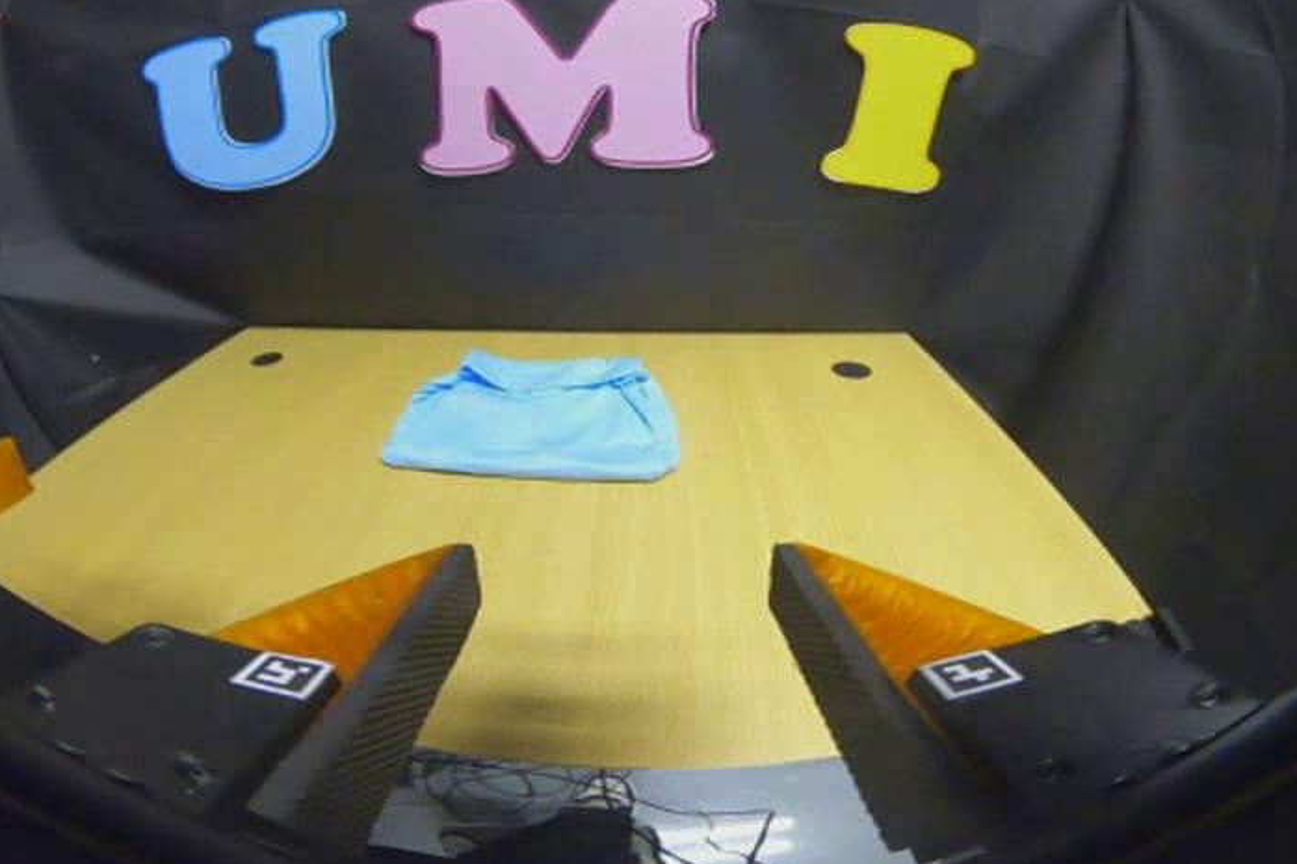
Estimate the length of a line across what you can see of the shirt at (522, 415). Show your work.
Physical size: about 32.2 cm
Edges: (406, 410), (677, 423)
Size in pixels = sqrt((677 - 406)^2 + (423 - 410)^2) = 271 px
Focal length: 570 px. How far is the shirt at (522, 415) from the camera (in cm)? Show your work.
Distance from the camera = focal length * physical size / size in pixels = 570 * 32.2 / 271 = 67.7 cm
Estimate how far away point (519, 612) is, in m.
0.376
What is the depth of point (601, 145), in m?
0.653
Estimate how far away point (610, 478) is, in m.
0.544
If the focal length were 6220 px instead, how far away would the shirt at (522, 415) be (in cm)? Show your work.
Distance from the camera = focal length * physical size / size in pixels = 6220 * 32.2 / 271 = 739.1 cm
